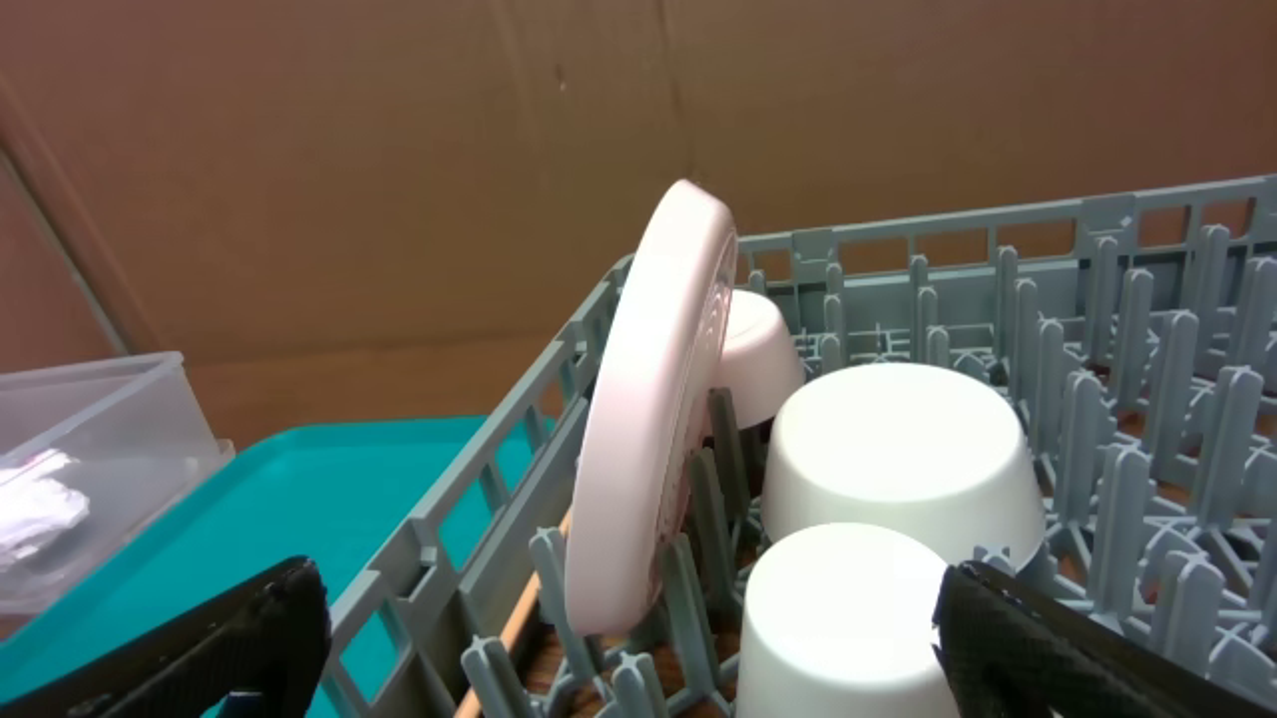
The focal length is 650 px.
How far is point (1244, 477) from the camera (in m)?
0.282
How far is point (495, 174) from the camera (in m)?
0.628
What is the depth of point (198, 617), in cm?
7.2
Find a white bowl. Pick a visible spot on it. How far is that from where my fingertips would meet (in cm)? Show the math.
Where the fingertips would meet: at (631, 594), depth ≈ 9.5 cm
White bowl: at (898, 455), depth ≈ 24.5 cm
Forward = object depth − fingertip depth = 24.5 − 9.5 = 15.0 cm
Right of the fingertips ≈ 10.1 cm
Down from the fingertips ≈ 0.3 cm
Distance = √(forward² + right² + down²) = √(15.0² + 10.1² + 0.3²) = 18.1 cm
